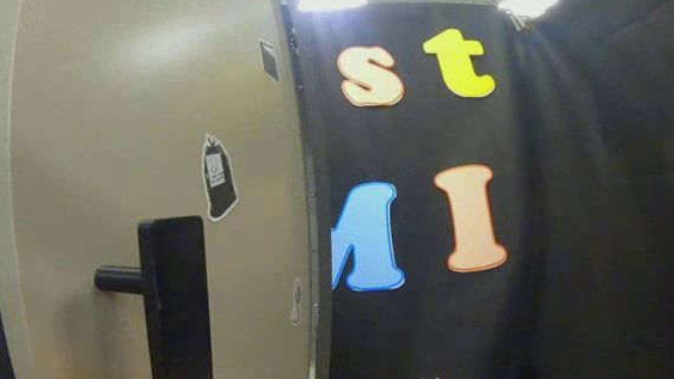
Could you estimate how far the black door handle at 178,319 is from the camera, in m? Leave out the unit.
0.109
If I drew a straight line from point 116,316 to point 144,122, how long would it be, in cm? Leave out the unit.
9.7
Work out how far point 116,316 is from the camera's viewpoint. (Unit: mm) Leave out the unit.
119
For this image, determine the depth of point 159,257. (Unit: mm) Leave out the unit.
104
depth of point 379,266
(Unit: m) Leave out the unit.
0.973
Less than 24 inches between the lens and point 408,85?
Nope.
